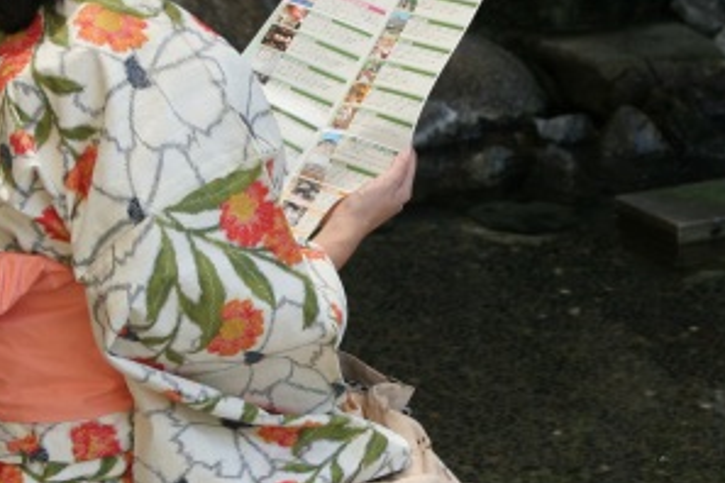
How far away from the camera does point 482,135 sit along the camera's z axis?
21.2 feet

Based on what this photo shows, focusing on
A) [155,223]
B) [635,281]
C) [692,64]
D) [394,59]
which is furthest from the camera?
[692,64]

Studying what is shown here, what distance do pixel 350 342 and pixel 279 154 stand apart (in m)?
2.42

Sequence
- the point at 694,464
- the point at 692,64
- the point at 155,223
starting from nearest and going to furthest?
the point at 155,223, the point at 694,464, the point at 692,64

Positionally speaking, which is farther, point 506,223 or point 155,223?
point 506,223

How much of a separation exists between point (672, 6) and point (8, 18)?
15.6ft

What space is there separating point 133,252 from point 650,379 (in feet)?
8.13

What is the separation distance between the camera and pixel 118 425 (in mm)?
2637

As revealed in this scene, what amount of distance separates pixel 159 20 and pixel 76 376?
466 millimetres

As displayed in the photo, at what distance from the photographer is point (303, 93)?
9.61 ft

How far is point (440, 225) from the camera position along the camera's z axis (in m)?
5.74

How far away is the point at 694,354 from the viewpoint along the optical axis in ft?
15.8

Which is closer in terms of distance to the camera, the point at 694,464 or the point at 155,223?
the point at 155,223

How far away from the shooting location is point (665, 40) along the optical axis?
22.1 ft

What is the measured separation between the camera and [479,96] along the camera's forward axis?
21.4ft

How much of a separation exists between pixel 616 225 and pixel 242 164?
3.30 meters

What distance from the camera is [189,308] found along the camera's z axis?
2.47 metres

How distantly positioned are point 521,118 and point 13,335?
13.4 ft

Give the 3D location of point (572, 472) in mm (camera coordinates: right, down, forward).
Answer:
(433, 475, 4263)

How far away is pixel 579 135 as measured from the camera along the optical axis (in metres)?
6.44

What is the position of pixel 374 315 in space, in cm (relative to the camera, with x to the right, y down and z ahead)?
(3, 18, 511)

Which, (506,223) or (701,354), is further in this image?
(506,223)

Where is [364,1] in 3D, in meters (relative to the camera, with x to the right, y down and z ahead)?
(0.00, -0.35, 2.98)
